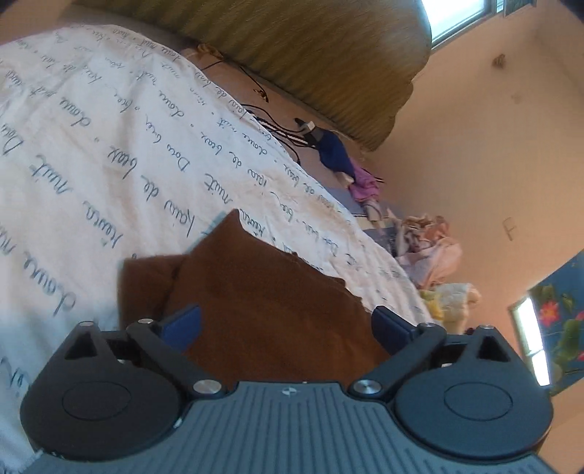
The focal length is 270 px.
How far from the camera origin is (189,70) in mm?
354

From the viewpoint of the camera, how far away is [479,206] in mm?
1714

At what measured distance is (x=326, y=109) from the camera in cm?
126.8

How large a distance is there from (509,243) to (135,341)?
92.68 inches

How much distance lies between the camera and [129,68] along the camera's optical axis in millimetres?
254

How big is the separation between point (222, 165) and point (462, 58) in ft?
6.766

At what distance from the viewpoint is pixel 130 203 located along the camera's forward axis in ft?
0.656

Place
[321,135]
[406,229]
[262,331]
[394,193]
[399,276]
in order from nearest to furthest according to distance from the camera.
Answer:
[262,331] < [399,276] < [321,135] < [406,229] < [394,193]

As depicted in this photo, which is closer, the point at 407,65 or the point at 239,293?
the point at 239,293

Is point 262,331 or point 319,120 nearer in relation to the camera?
point 262,331

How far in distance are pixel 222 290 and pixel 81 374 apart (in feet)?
0.624

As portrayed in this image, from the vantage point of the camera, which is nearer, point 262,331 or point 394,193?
point 262,331

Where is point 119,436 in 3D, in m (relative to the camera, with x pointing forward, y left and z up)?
(0.037, 0.034, -0.039)

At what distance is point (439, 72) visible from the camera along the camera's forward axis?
1437 millimetres

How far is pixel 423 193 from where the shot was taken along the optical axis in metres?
1.925

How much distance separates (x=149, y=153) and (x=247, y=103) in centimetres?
51.9

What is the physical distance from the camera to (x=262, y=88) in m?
0.840

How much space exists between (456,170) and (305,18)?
169.0 cm

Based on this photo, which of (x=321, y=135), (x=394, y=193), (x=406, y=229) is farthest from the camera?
(x=394, y=193)

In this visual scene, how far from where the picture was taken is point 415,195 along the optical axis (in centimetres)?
195.5

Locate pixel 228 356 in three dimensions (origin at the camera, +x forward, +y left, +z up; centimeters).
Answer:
(21.1, 4.9, -9.4)

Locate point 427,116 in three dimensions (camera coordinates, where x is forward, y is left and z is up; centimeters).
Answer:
(185.0, -115.5, 105.3)

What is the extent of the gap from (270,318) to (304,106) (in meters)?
1.110
